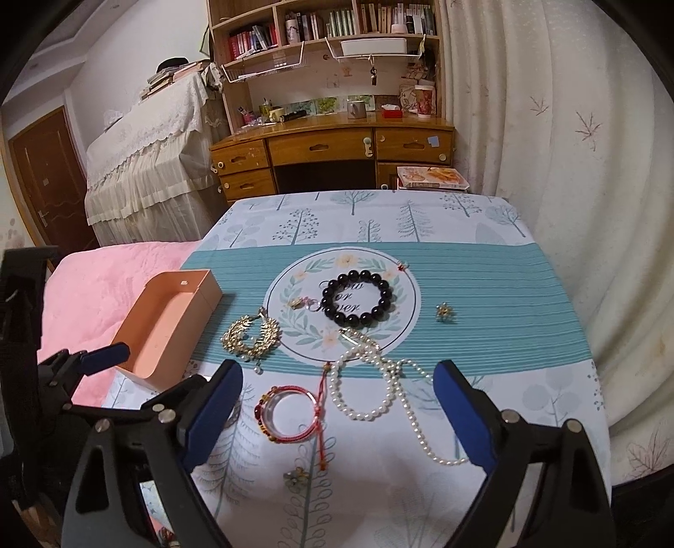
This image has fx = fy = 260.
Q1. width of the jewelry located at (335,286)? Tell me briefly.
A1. Probably around 87 millimeters.

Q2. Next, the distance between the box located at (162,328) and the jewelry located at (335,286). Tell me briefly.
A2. Just about 276 millimeters.

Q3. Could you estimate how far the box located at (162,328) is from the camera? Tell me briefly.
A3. The camera is 330 millimeters from the box located at (162,328).

